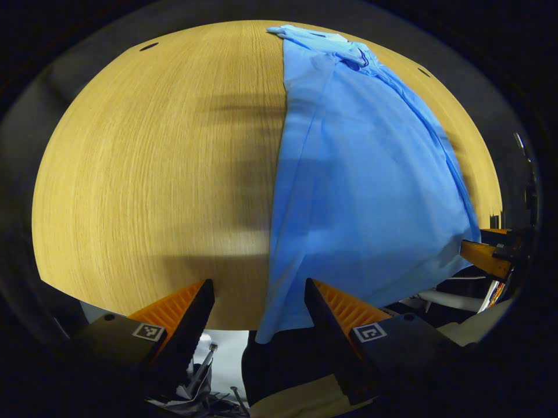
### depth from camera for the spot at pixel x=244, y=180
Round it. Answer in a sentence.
The spot at pixel x=244, y=180 has a depth from the camera of 0.14 m.

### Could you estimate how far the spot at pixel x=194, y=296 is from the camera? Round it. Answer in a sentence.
Along the camera's viewing axis, the spot at pixel x=194, y=296 is 0.10 m out.

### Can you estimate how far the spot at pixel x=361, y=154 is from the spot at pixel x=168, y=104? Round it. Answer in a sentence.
Taking depth into account, the spot at pixel x=168, y=104 and the spot at pixel x=361, y=154 are 0.21 m apart.

